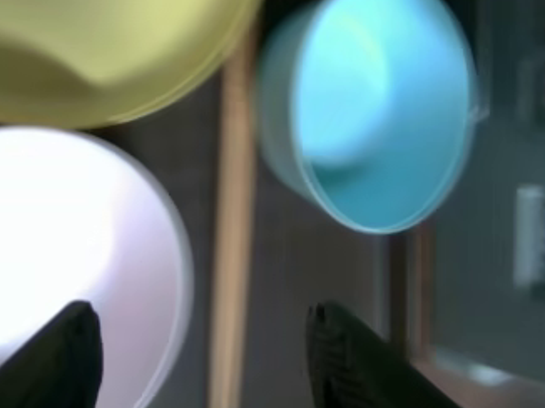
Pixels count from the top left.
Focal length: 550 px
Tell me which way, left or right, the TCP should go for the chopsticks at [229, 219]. Right, that's it.
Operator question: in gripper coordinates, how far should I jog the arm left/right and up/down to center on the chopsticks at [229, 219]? Shift 15 mm to the right and 80 mm down.
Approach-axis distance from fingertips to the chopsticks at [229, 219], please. 149 mm.
